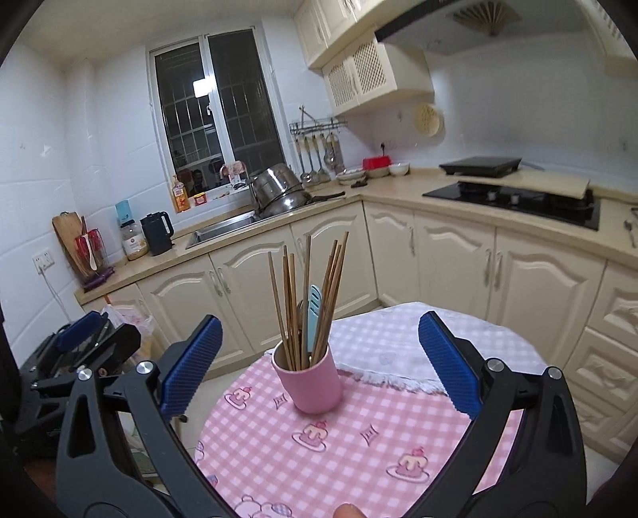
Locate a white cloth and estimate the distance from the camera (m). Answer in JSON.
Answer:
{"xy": [399, 351], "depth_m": 0.385}

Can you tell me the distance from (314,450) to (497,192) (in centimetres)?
90.1

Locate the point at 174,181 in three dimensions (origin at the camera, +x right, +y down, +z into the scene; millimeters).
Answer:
(-1016, -440, 1441)

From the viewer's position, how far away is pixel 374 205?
1.26 meters

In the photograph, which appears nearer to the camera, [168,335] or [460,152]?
[168,335]

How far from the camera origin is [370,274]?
1506 millimetres

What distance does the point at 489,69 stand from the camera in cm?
76.7

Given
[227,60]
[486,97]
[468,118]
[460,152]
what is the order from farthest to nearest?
[227,60] → [460,152] → [468,118] → [486,97]

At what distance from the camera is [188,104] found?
137.1 centimetres

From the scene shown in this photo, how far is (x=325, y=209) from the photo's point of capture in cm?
127.3

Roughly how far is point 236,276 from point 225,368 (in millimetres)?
611

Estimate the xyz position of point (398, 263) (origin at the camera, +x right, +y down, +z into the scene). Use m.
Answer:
(0.402, 0.097, 1.236)

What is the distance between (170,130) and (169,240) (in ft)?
2.75

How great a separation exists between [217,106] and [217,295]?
131.6cm

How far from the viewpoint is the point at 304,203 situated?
1.34 metres

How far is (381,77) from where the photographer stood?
1.11 meters

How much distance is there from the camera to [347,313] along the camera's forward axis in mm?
1505

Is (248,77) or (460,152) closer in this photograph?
(460,152)
